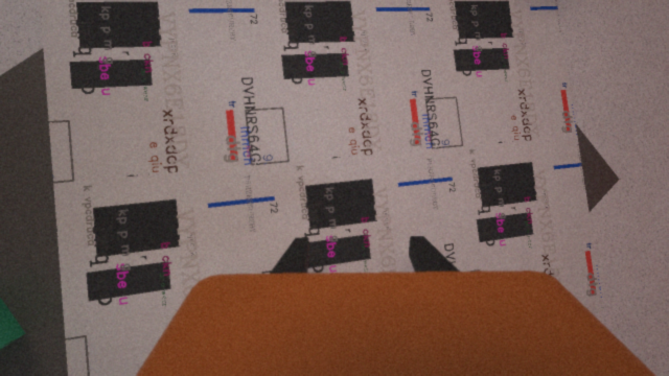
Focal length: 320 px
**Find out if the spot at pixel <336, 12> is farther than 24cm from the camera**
no

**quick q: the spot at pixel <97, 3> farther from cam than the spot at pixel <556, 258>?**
no

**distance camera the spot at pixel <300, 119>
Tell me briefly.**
Roughly 17.5cm from the viewpoint.

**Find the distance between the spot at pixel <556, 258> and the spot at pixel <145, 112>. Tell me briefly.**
Around 24.9cm.

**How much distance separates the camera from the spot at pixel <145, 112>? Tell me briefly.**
16.2cm.

